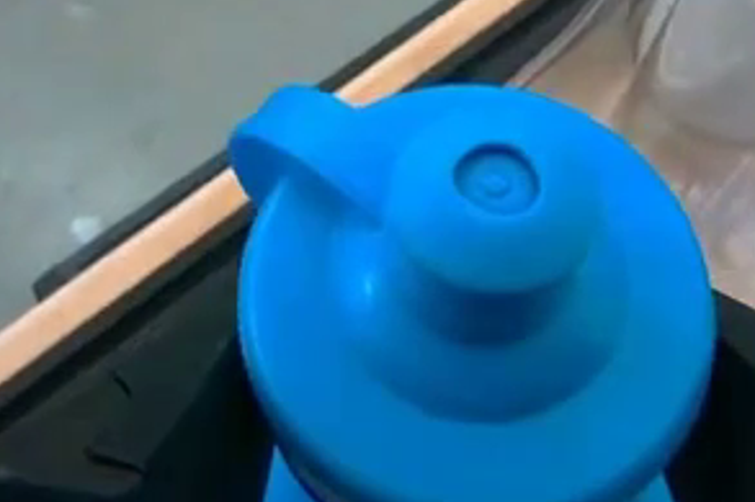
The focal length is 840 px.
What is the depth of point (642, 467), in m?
0.072
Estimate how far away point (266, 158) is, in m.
0.087
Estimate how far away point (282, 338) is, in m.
0.077
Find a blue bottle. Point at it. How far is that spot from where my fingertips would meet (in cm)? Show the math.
Where the fingertips would meet: at (465, 298), depth ~ 11.0 cm
Blue bottle: at (472, 287), depth ~ 6.8 cm
Forward = object depth - fingertip depth = 6.8 - 11.0 = -4.2 cm
Right of the fingertips ~ -0.3 cm
Down from the fingertips ~ -0.8 cm
Distance = sqrt(forward**2 + right**2 + down**2) = sqrt((-4.2)**2 + (-0.3)**2 + (-0.8)**2) = 4.3 cm
